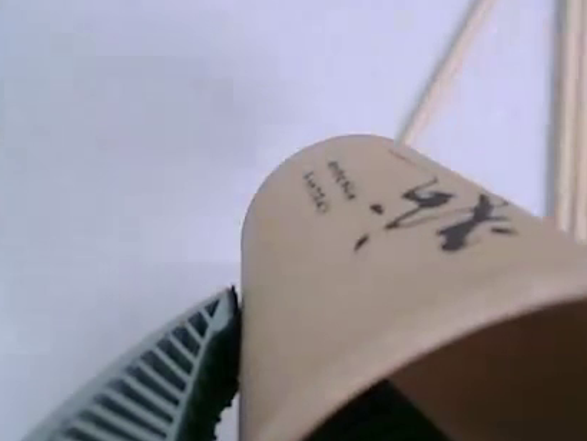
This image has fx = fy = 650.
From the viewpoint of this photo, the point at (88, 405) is ten centimetres away.
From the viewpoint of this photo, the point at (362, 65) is twenty-six centimetres away.
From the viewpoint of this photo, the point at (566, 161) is twenty-six centimetres away.
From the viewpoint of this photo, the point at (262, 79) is twenty-seven centimetres away.
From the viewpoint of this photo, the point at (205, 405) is eleven centimetres away.
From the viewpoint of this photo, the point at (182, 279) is twenty-eight centimetres away.
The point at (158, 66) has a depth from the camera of twenty-seven centimetres.
